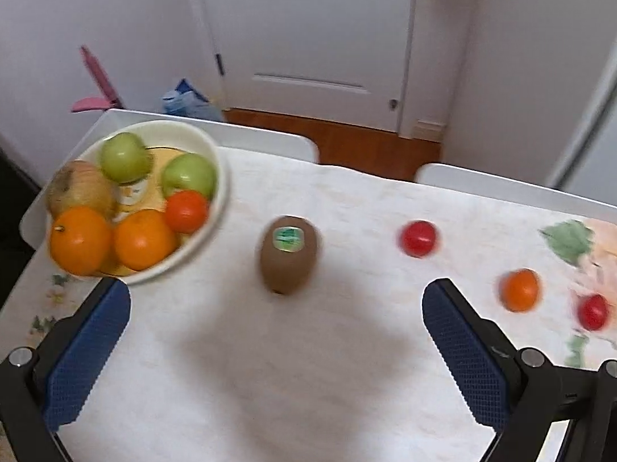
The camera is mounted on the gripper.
Which way in the image should the small orange fruit at [521, 290] be dragged so it ends up nearer the red tomato at [418, 237], right or left? left
Between the claim that the small orange fruit at [521, 290] is further left than the red tomato at [418, 237] and the claim that the red tomato at [418, 237] is further left than the small orange fruit at [521, 290], which is correct, the first claim or the second claim? the second claim
